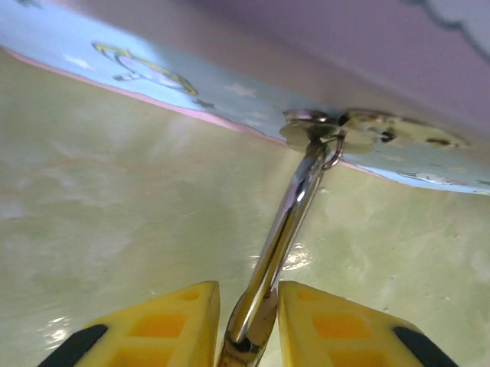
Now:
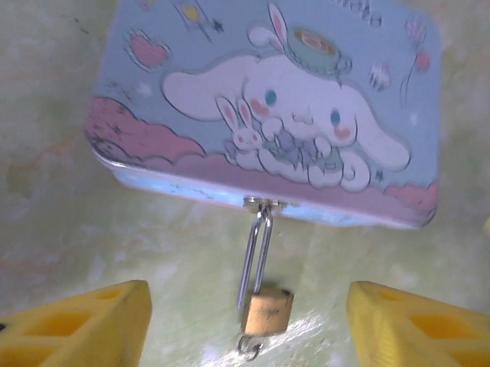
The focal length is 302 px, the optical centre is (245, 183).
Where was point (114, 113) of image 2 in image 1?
out of view
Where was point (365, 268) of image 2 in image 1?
[438, 254]
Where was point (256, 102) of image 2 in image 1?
out of view
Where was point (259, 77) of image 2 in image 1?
out of view
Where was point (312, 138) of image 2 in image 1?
out of view
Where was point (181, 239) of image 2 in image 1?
[142, 185]
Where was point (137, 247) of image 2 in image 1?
[49, 193]
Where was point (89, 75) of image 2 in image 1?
out of view
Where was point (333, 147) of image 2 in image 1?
out of view
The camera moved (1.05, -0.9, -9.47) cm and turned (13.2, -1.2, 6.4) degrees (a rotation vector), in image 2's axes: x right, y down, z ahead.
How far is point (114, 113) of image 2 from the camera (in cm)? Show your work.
Match in image 1: out of view, so can't triangulate
Depth by eye ≈ 11.6 cm
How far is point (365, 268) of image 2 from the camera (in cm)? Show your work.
Match in image 1: (438, 254)
Lens distortion: small
Without the rotation = (438, 254) rotated by (-13.2, 1.2, -6.4) degrees = (474, 309)
Parallax in x = 474 - 365 = 109 px
Pixels from centre = 474 - 245 = 229 px
Depth = (focal length * move right - pixels from centre * move ahead) / parallax = (302 * 1.05 - 229 * (-9.47)) / 109 = (317.1 - (-2168.63)) / 109 = 2485.73 / 109 = 22.8 cm
